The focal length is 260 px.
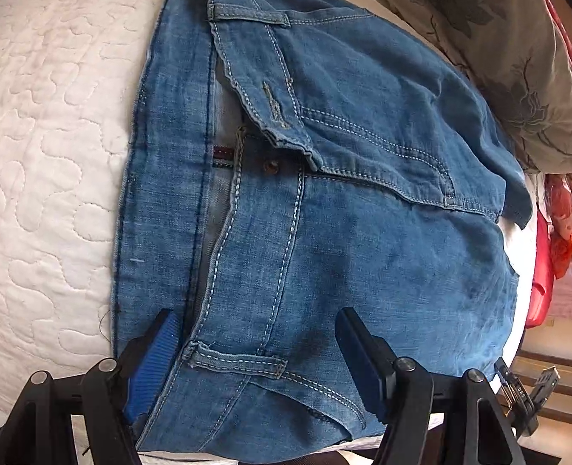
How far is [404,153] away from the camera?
0.538 ft

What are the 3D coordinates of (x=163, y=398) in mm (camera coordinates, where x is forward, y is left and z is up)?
(102, 60, -84)

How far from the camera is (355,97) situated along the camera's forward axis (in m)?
0.15

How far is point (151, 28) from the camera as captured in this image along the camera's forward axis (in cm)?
10.9

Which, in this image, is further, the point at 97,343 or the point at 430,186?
the point at 430,186

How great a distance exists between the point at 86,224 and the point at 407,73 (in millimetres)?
235

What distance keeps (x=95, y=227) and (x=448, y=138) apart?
0.26 meters

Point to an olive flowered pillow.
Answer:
[495,48]

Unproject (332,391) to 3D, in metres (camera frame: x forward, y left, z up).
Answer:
(0.125, -0.028, -0.087)

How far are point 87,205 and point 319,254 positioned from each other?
0.382ft

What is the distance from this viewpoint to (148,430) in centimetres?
9.8

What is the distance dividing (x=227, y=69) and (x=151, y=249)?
3.94 inches

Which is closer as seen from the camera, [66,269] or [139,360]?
[139,360]

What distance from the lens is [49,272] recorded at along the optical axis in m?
0.09

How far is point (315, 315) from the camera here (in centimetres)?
12.8

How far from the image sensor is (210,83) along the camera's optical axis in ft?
0.38

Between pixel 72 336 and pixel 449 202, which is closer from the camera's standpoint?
pixel 72 336

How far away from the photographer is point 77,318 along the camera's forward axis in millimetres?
93
